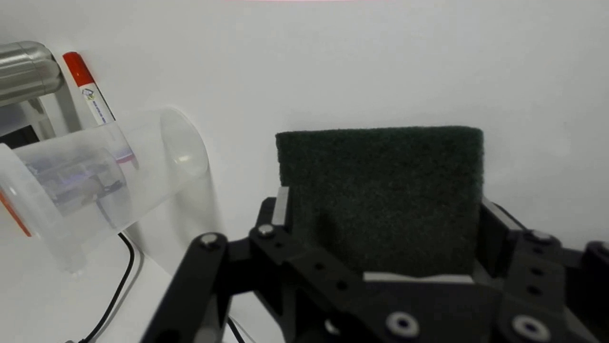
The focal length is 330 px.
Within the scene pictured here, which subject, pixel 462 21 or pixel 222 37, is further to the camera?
pixel 222 37

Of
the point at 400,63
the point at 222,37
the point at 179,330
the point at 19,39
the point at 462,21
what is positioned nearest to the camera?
the point at 179,330

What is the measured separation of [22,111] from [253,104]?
2.271 ft

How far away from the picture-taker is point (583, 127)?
11.6 centimetres

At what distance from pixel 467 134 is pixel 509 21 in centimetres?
4.3

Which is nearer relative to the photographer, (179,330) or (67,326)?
(179,330)

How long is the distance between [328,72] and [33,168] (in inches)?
7.62

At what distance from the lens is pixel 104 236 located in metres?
0.24

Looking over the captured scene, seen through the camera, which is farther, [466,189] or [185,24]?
[185,24]

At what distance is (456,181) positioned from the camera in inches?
5.70

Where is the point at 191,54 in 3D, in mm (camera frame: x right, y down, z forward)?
(-80, -87, 242)

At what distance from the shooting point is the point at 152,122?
10.98 inches

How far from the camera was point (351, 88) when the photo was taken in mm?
169

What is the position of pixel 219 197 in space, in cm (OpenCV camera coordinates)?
(-7.8, 2.6, 31.8)

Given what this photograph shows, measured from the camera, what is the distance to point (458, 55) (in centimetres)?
13.1

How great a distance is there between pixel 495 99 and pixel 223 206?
25.2 centimetres

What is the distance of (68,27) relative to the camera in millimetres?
363

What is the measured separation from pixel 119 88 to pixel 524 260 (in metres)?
0.38

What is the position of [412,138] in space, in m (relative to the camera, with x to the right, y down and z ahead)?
(0.051, -0.015, 0.148)

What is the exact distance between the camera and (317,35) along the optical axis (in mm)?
168

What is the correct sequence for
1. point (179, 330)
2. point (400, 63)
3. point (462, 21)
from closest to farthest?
point (179, 330) → point (462, 21) → point (400, 63)

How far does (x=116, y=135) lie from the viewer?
0.839ft

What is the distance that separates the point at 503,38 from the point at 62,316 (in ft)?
2.23
